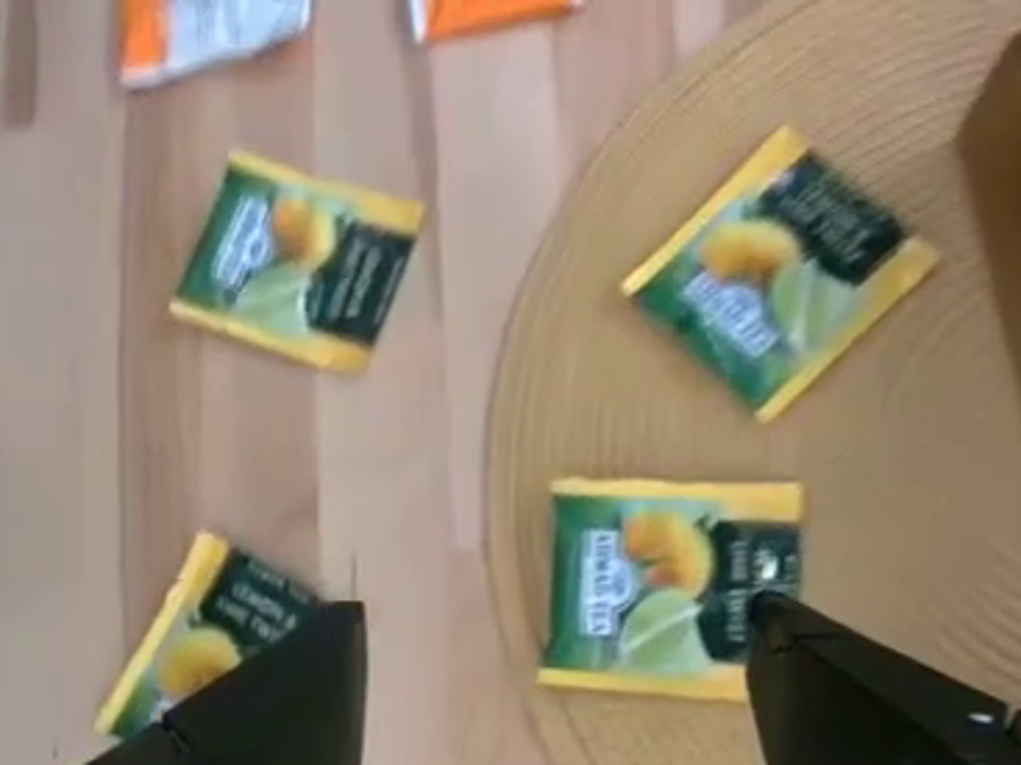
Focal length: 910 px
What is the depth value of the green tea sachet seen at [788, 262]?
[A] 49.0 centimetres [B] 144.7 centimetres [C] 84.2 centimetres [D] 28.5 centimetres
[D] 28.5 centimetres
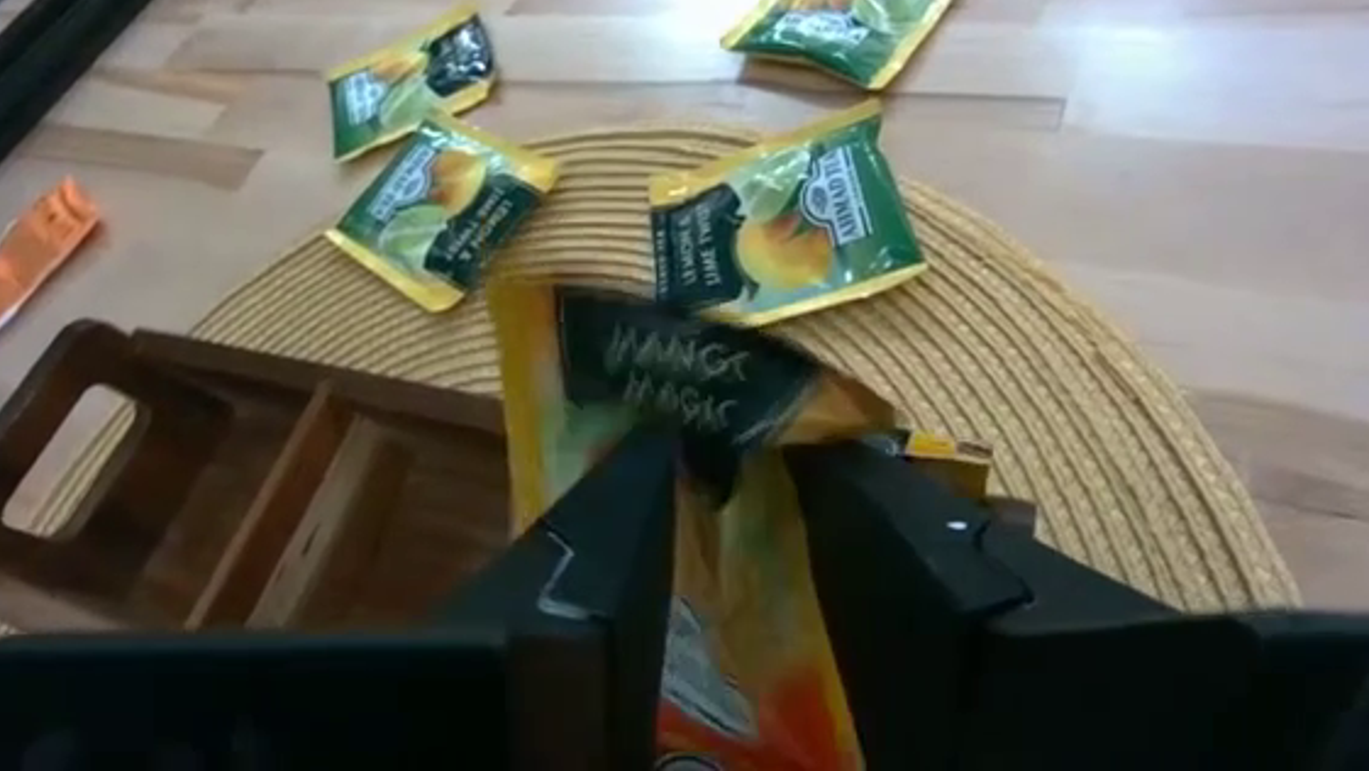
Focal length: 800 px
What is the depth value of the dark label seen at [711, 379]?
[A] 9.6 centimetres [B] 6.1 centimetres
[A] 9.6 centimetres
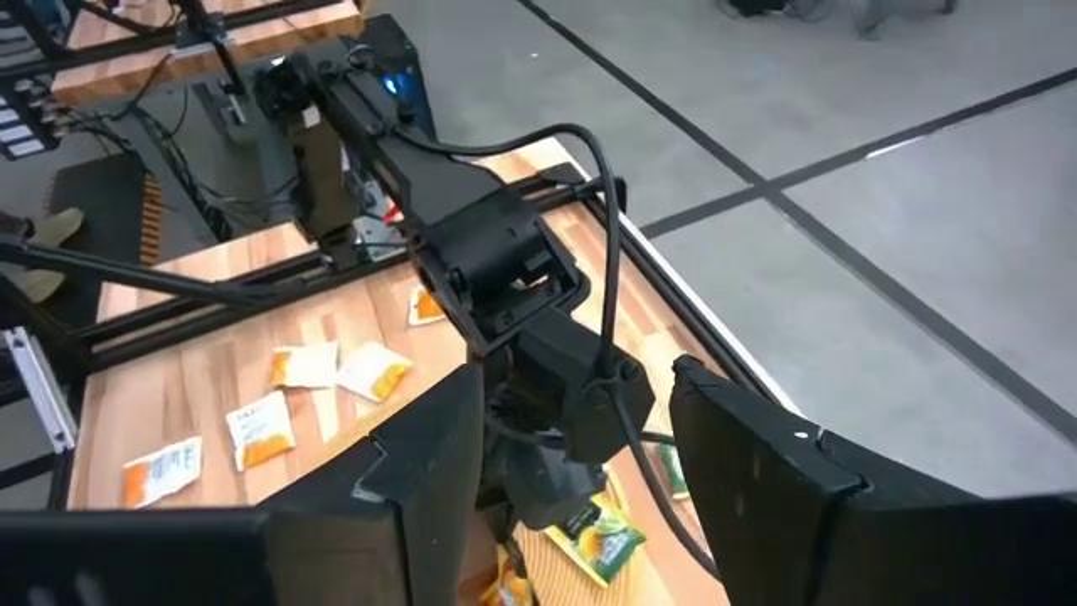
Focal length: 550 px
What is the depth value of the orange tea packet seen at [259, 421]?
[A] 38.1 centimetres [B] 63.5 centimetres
[B] 63.5 centimetres
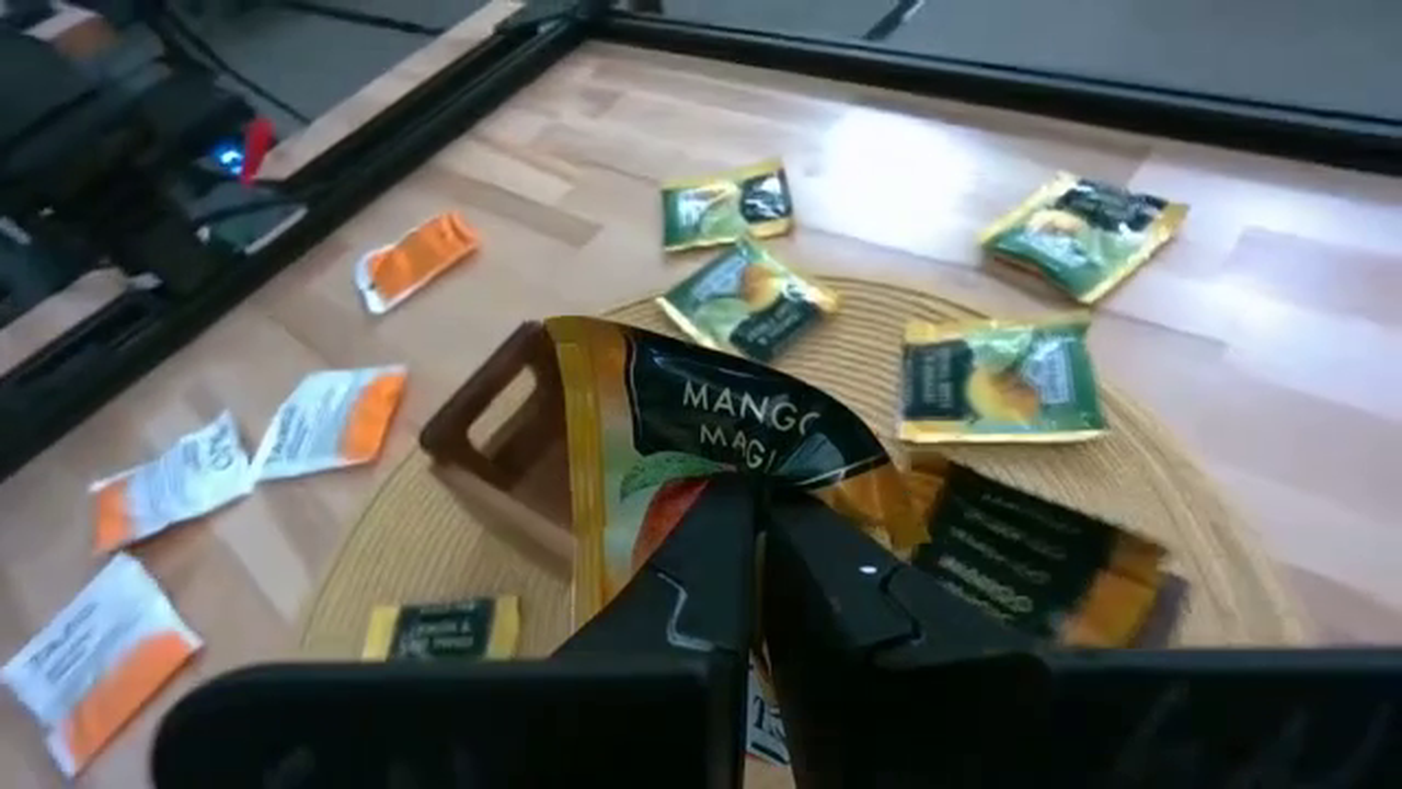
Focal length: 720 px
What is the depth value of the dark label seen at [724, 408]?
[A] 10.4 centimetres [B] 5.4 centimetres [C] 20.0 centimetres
[A] 10.4 centimetres
